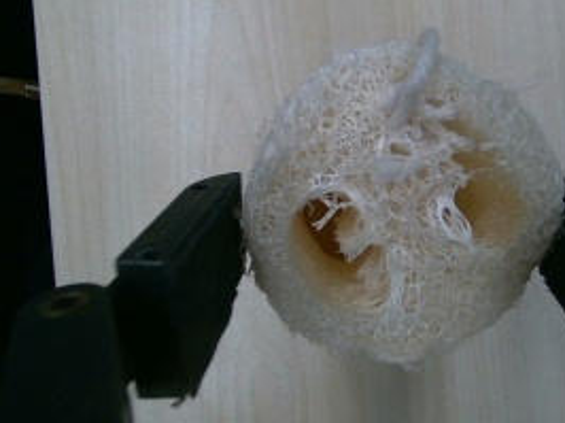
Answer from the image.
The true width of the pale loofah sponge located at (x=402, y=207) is 2.1 inches.
